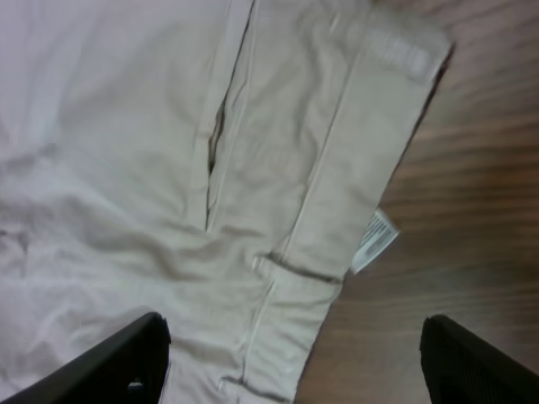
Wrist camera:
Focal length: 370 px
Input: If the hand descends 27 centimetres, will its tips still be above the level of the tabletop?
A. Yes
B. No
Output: B. No
